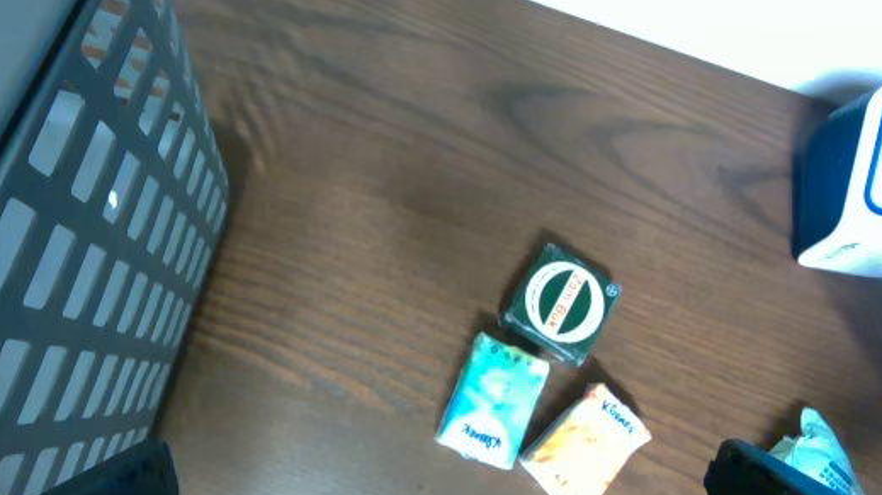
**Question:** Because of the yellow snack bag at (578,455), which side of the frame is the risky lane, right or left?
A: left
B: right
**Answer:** B: right

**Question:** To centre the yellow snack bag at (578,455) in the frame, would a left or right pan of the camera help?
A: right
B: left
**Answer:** A: right

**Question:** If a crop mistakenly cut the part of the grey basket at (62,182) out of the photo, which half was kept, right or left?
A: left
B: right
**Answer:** B: right

